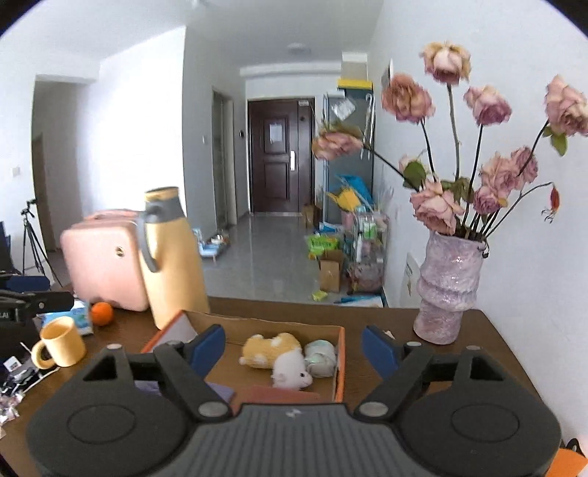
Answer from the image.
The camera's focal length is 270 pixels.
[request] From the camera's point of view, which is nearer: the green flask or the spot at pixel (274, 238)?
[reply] The camera can't see the green flask from here.
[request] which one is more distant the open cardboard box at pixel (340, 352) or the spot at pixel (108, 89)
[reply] the spot at pixel (108, 89)
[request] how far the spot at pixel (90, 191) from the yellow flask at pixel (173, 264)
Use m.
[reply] 3.40m
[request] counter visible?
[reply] yes
